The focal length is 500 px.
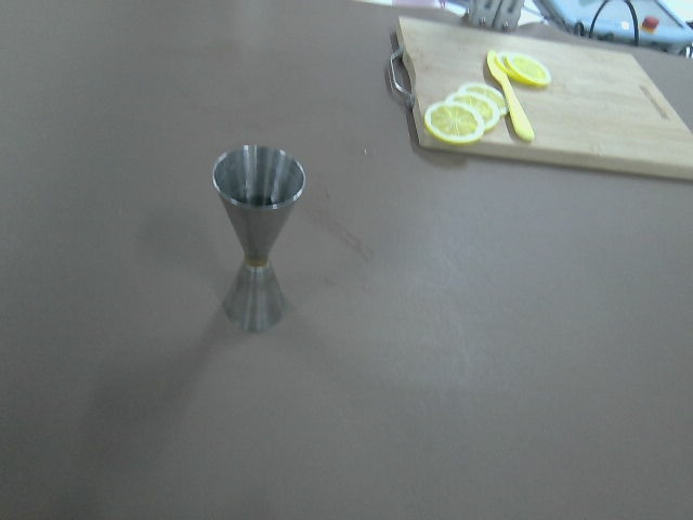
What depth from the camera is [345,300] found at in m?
0.362

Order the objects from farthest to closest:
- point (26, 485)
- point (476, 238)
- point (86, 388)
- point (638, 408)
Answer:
point (476, 238)
point (638, 408)
point (86, 388)
point (26, 485)

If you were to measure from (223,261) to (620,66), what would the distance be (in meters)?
0.587

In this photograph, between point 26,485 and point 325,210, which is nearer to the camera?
point 26,485

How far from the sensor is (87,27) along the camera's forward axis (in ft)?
1.754

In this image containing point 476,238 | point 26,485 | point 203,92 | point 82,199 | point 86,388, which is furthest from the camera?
point 203,92

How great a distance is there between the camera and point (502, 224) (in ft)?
1.449

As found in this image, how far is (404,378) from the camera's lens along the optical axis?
32.9cm

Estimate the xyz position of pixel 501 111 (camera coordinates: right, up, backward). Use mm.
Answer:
(159, 156, -518)

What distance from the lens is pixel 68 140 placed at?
42.0 centimetres

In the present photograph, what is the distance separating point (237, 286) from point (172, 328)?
5.0 centimetres

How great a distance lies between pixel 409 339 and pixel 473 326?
0.168 feet

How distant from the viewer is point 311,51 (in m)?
0.580

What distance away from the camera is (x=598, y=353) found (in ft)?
1.206

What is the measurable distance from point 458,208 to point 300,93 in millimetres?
208

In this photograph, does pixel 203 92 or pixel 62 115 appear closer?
pixel 62 115

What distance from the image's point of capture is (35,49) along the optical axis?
49.6cm

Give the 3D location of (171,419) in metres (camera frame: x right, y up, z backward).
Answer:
(-0.100, -0.090, -0.287)

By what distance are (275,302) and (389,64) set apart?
372 mm

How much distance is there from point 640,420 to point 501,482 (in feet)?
0.383

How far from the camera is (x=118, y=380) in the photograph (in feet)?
0.973

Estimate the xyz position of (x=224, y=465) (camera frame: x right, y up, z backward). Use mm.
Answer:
(-67, -111, -276)

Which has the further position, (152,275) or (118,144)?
(118,144)
